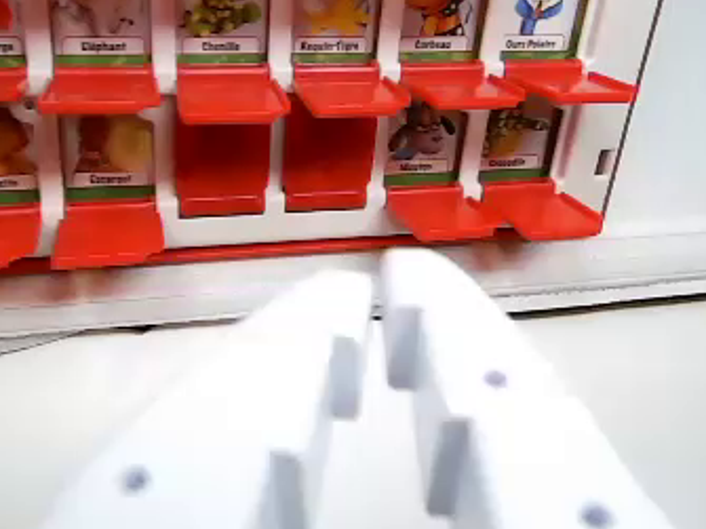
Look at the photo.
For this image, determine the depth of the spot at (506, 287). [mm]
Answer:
about 258 millimeters
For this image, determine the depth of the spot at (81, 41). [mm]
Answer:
about 187 millimeters
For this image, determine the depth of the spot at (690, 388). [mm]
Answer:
about 273 millimeters
